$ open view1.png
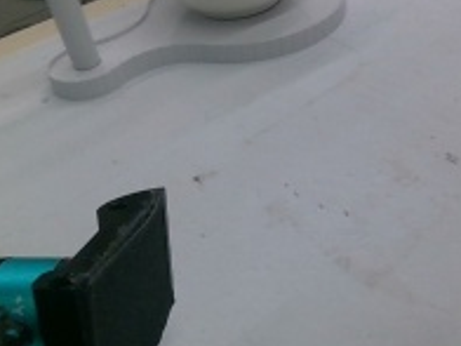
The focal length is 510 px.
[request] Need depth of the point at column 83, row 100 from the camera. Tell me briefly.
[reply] About 37.7 cm from the camera.
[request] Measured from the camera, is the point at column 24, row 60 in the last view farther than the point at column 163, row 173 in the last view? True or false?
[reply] true
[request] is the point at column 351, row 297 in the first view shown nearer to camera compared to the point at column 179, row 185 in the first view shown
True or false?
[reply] true
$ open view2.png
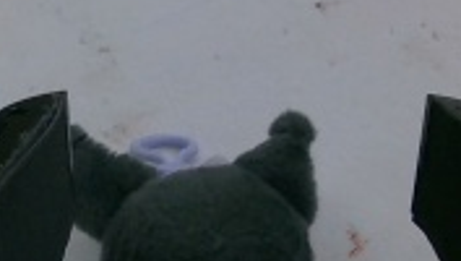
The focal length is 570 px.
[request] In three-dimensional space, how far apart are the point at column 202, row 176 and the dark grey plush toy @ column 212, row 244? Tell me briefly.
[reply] I get 2.4 cm.
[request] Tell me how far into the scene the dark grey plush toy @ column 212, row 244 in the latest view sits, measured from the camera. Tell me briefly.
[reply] Approximately 14.9 cm.
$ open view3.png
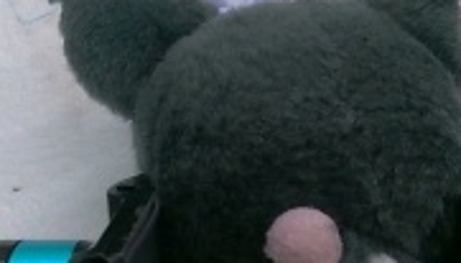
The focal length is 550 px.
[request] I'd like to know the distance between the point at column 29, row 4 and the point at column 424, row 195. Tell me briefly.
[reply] Roughly 13.2 cm.
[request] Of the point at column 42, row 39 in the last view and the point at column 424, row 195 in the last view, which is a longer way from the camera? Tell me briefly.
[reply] The point at column 42, row 39 in the last view.
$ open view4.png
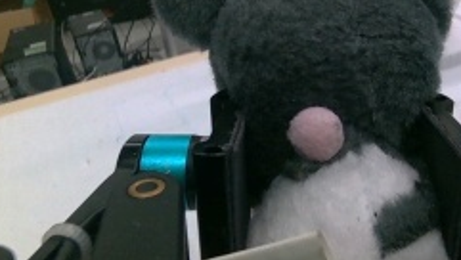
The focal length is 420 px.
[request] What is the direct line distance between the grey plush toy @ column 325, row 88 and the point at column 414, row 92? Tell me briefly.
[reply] Straight line: 2.0 cm.
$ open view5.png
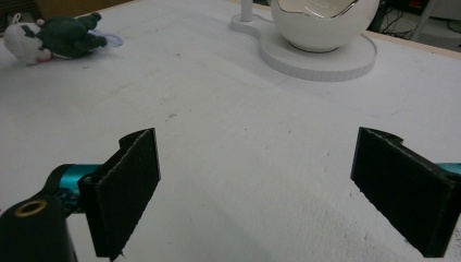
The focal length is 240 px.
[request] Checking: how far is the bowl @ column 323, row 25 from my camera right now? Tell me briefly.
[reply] It's roughly 27.5 cm from the lens.
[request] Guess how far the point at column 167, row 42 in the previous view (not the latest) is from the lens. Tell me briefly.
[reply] It's roughly 192.1 cm from the lens.
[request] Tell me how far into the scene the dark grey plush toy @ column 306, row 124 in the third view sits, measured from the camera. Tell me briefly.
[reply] Its depth is about 7.4 cm.
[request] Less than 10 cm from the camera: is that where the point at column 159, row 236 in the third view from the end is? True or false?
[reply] true
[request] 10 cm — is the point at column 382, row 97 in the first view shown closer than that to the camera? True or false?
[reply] false
